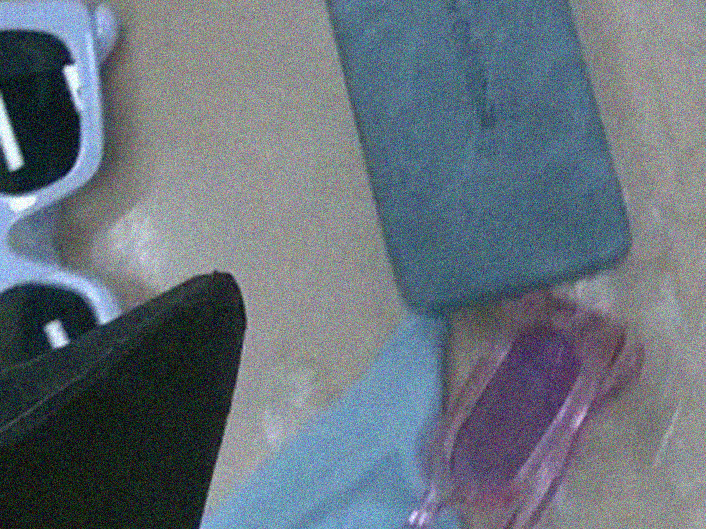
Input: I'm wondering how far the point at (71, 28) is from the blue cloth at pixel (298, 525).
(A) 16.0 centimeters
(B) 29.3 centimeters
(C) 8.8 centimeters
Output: (A) 16.0 centimeters
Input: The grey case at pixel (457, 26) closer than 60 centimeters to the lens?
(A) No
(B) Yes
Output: (B) Yes
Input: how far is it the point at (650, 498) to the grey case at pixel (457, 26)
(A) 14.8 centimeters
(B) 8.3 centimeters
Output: (A) 14.8 centimeters
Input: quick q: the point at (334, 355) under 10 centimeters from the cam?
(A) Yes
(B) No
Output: (B) No
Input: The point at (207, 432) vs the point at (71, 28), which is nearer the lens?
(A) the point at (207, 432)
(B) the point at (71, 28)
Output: (A) the point at (207, 432)
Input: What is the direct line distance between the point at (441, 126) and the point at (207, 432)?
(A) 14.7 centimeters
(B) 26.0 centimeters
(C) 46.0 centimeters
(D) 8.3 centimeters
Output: (A) 14.7 centimeters
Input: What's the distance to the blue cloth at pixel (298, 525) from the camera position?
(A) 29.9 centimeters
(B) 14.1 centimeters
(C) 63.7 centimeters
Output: (A) 29.9 centimeters
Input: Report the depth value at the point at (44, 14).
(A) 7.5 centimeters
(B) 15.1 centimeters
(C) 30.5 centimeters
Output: (C) 30.5 centimeters
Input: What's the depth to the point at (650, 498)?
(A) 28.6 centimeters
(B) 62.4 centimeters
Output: (A) 28.6 centimeters
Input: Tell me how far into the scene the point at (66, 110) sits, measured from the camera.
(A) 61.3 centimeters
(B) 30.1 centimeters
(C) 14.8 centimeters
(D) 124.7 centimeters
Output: (B) 30.1 centimeters
